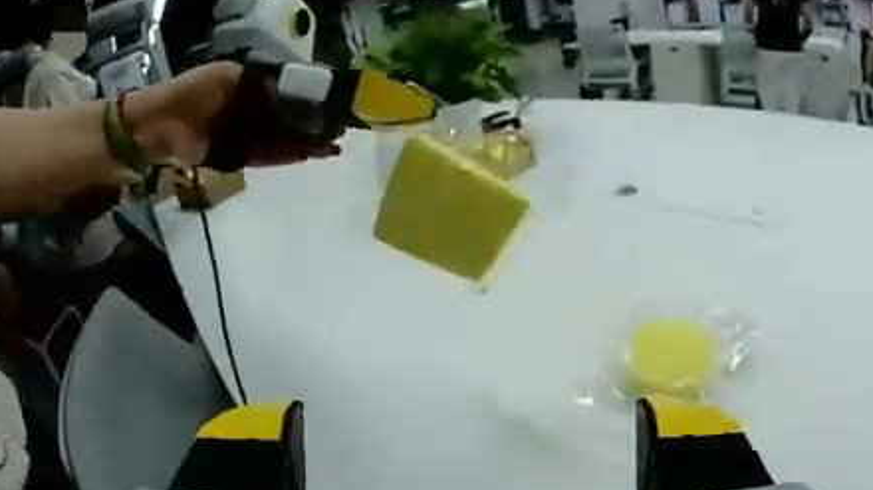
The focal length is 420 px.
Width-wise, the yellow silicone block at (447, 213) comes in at 8 cm.
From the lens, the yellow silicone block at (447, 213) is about 25 cm away.
